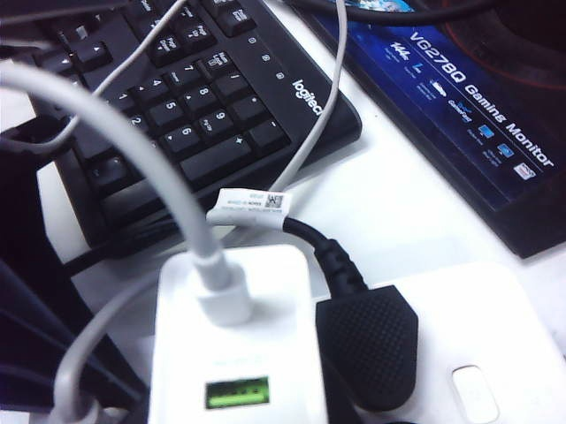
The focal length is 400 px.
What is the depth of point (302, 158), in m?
0.201
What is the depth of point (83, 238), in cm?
20.2
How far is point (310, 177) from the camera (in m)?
0.214
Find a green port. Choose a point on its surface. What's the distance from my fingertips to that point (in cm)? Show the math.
Where the fingertips would meet: pixel (250, 366), depth ≈ 9.6 cm
Green port: pixel (236, 390), depth ≈ 8.1 cm
Ahead = object depth - fingertip depth = 8.1 - 9.6 = -1.5 cm
Right of the fingertips ≈ -0.1 cm
Down from the fingertips ≈ -0.1 cm
Distance = √(ahead² + right² + down²) = √((-1.5)² + (-0.1)² + (-0.1)²) = 1.5 cm
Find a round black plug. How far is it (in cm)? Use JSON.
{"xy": [367, 345], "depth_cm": 12.6}
